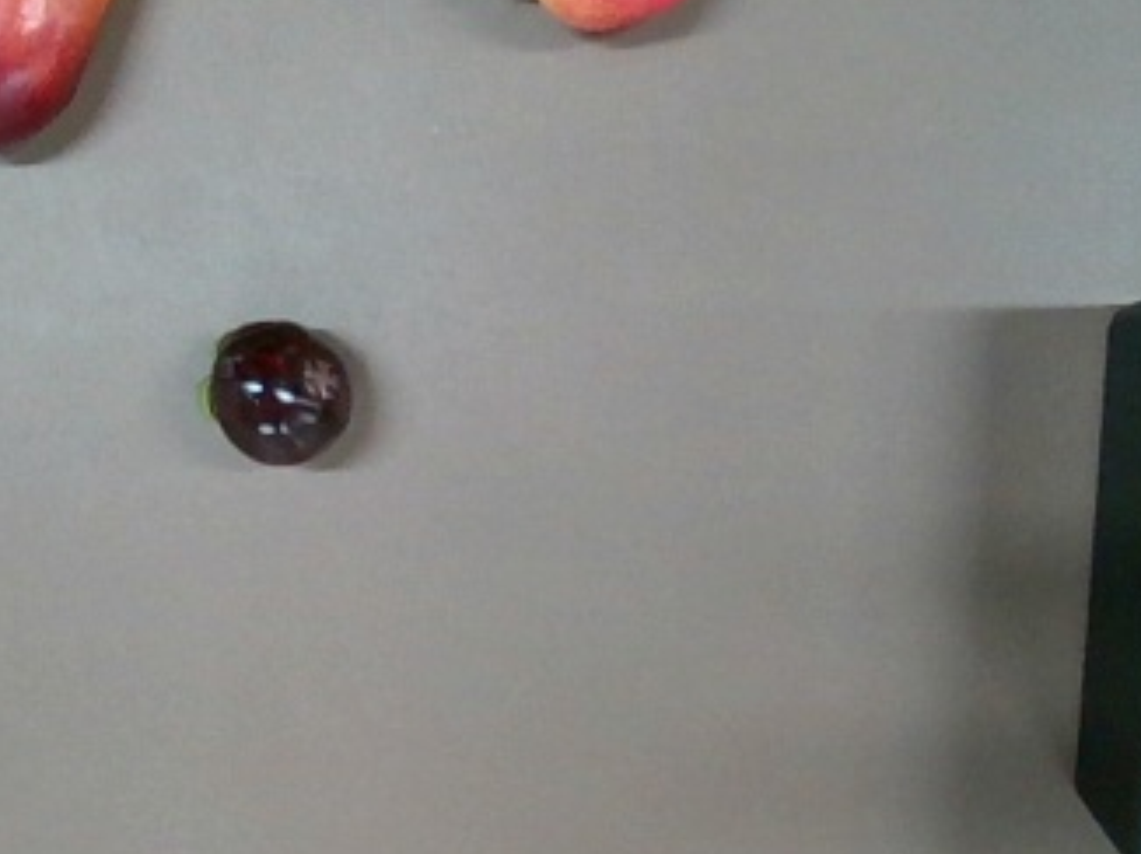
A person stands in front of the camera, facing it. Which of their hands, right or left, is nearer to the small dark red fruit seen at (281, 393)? right
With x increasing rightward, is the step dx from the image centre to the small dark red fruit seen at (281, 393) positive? no
